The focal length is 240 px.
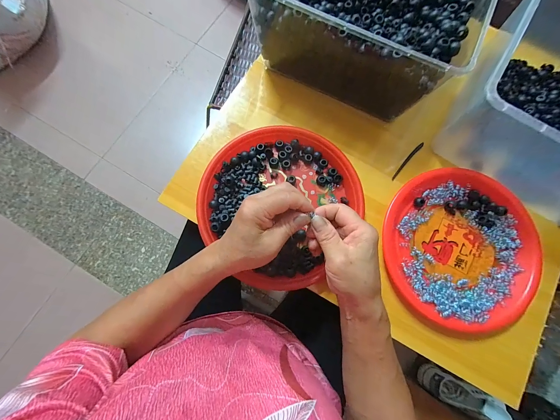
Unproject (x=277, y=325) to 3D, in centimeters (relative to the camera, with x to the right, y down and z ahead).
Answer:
(-0.4, 19.0, 40.0)

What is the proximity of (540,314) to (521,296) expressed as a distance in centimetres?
4.8

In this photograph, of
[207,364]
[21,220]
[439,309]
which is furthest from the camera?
[21,220]

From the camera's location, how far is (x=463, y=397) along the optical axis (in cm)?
70.6

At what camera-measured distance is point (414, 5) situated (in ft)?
1.196

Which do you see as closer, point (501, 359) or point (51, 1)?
point (501, 359)

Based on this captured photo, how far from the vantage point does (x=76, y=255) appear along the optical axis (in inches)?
33.44

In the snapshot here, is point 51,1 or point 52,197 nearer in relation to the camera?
point 52,197

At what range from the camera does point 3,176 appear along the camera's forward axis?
911 mm

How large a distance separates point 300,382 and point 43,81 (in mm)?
1487

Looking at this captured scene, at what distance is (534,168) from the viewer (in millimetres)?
404

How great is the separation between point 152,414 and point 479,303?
1.355 ft

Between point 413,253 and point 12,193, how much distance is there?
1.304m

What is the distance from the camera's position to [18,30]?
934mm

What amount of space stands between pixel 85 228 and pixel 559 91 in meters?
1.276

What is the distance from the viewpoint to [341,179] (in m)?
0.379

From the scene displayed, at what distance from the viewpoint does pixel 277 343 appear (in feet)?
0.941

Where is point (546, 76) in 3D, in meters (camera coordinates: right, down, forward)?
(0.463, -0.233, 0.421)

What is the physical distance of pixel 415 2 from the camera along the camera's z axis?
0.363m

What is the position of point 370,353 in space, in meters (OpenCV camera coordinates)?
(0.101, 0.160, 0.269)

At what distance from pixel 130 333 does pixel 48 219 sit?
35.71 inches

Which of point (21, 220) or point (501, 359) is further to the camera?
point (21, 220)

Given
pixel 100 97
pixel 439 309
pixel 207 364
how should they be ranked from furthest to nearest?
pixel 100 97 → pixel 439 309 → pixel 207 364
